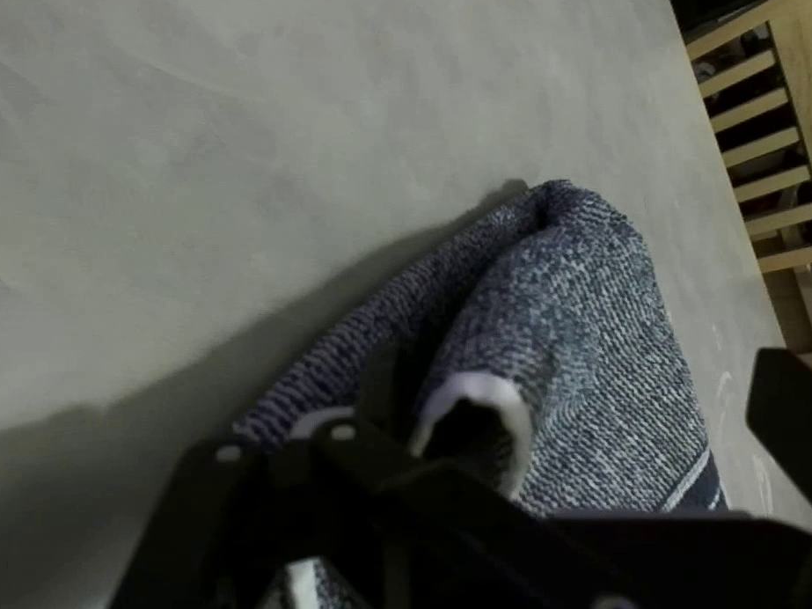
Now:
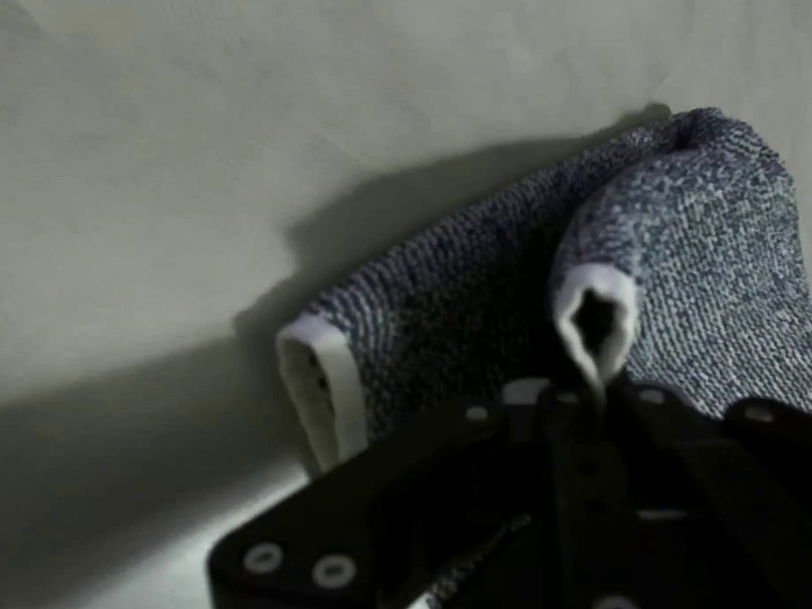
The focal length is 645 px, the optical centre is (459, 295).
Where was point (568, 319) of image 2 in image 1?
moved
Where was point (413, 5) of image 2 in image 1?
[323, 172]
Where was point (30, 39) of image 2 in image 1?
[1, 299]
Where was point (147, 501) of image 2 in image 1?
out of view
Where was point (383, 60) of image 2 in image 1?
[307, 228]
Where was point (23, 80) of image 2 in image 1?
out of view
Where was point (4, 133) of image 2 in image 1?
out of view
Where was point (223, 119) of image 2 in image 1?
[181, 322]
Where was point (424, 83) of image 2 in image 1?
[344, 238]
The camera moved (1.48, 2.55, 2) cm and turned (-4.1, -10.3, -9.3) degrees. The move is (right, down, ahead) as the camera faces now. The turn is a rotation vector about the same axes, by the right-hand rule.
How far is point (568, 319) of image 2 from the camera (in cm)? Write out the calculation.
In image 1: it moved, so can't triangulate
Depth by eye ≈ 14.7 cm
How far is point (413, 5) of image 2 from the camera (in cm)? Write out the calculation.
In image 1: (323, 172)
Lens distortion: small
Without the rotation = (323, 172) rotated by (4.1, 10.3, 9.3) degrees = (464, 115)
Shift in y = 115 − 5 = 110 px
Pixels from centre = 115 − 295 = -180 px
Depth = (focal length × move down − pixels from centre × move ahead) ÷ shift = (645 × 2.55 − (-180) × 2) ÷ 110 = (1644.75 − (-360)) ÷ 110 = 2004.75 ÷ 110 = 18.2 cm
